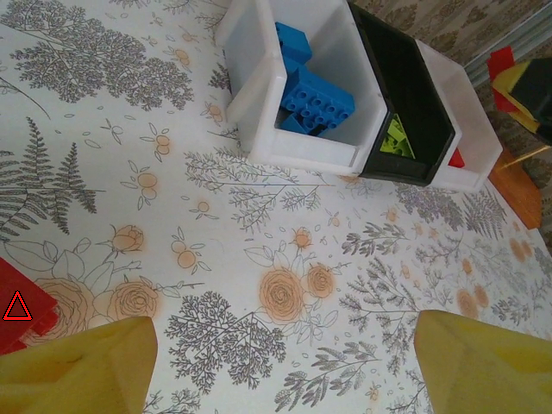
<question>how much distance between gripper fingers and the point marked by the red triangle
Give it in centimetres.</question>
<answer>12.4 cm.</answer>
